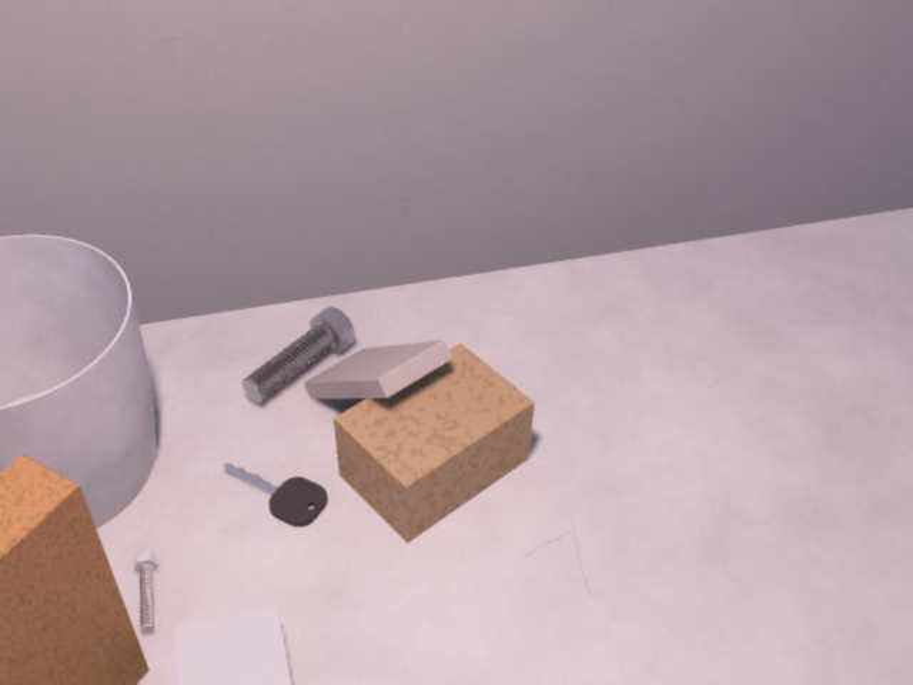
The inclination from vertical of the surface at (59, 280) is 1 deg.
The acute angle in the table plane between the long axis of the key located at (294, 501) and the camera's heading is 62 deg.
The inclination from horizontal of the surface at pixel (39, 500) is 0 deg.
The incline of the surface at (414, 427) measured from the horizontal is 0 deg.
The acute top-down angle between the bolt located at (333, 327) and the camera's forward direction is 38 deg.
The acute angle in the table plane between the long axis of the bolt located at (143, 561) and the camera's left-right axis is 77 deg.
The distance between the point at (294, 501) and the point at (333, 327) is 11 cm.
